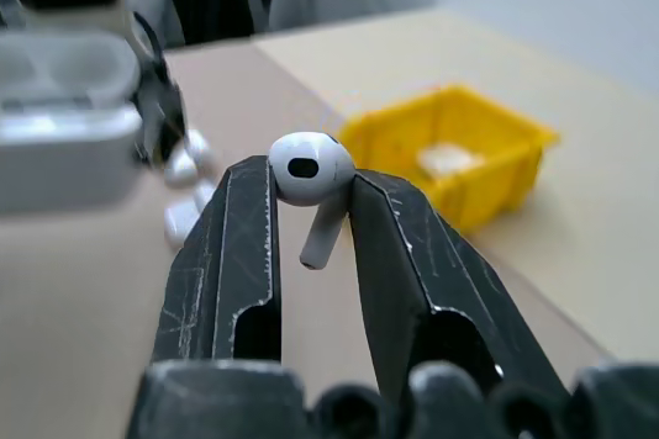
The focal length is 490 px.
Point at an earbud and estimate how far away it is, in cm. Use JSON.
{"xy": [314, 168], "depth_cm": 9.6}
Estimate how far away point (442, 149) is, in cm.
45.4
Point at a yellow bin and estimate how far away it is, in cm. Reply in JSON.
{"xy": [388, 139], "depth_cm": 43.4}
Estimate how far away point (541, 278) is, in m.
0.35
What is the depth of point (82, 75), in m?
0.13
